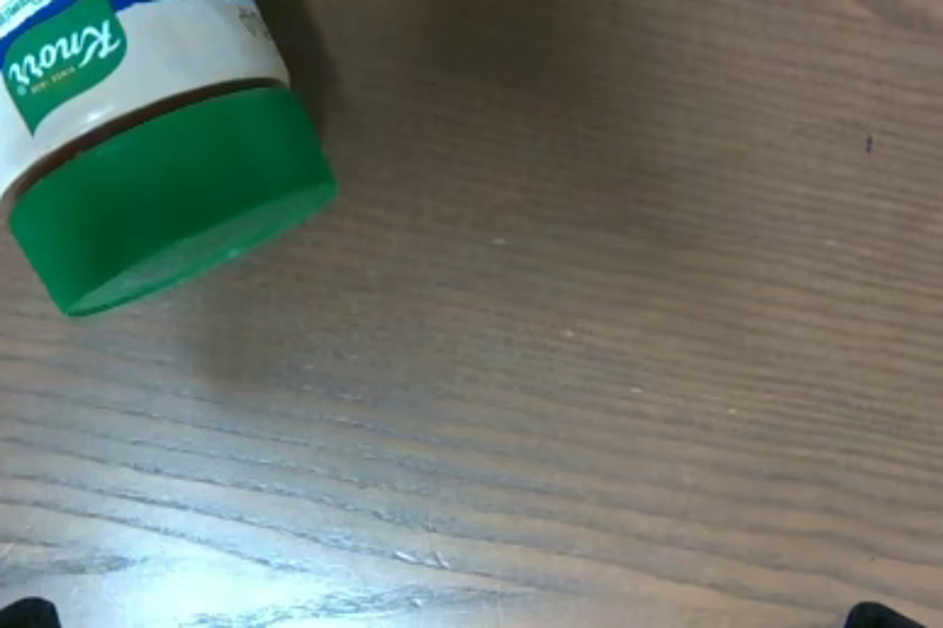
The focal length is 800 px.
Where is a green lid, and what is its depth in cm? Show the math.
Pixel: (169, 198)
Opposite edges: (29, 262), (313, 133)
Span in pixels = √((313 - 29)² + (262 - 133)²) = 312 px
Actual span ≈ 6.2 cm
Distance from the camera = focal length · actual span / span in pixels = 800 · 6.2 / 312 = 15.9 cm
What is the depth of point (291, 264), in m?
0.21
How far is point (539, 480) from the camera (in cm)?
22.8
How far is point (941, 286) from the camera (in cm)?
24.4
